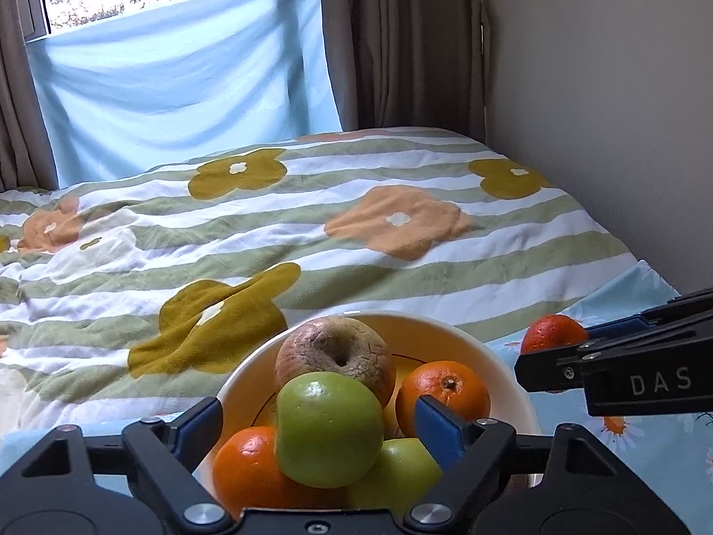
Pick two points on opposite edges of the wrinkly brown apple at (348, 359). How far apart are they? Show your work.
Actual size ≈ 6.6 cm
Endpoints: (278, 350), (394, 366)
Size in pixels = √((394 - 278)² + (366 - 350)²) = 117 px
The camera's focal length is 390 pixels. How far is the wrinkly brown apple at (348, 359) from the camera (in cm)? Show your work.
Distance from the camera = focal length × actual size / size in pixels = 390 × 6.6 / 117 = 22.0 cm
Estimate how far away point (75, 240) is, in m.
0.845
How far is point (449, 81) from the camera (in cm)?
114.1
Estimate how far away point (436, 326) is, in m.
0.256
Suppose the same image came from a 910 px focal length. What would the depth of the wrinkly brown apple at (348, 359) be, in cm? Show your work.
Distance from the camera = focal length × actual size / size in pixels = 910 × 6.6 / 117 = 51.3 cm
